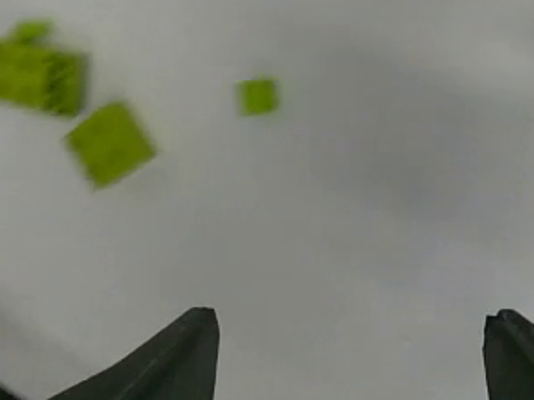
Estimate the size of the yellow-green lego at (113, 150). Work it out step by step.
Real span ≈ 3.4 cm
Opposite edges: (89, 114), (128, 172)
Apparent span = sqrt((128 - 89)^2 + (172 - 114)^2) = 70 px
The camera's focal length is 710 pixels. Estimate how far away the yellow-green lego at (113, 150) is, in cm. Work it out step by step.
Depth = focal length * real span / apparent span = 710 * 3.4 / 70 = 34.5 cm
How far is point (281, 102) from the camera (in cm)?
33.6
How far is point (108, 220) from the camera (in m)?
0.378
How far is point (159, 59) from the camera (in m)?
0.347
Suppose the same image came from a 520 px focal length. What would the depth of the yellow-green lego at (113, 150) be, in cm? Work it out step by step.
Depth = focal length * real span / apparent span = 520 * 3.4 / 70 = 25.3 cm
